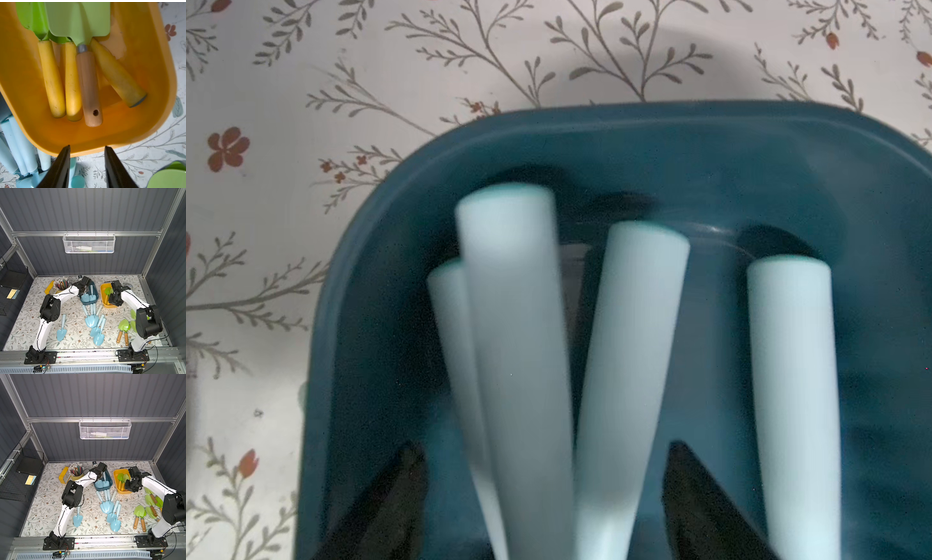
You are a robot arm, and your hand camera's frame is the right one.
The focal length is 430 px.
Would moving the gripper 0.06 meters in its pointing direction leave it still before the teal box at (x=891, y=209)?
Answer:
no
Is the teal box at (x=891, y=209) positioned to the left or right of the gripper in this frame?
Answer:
right
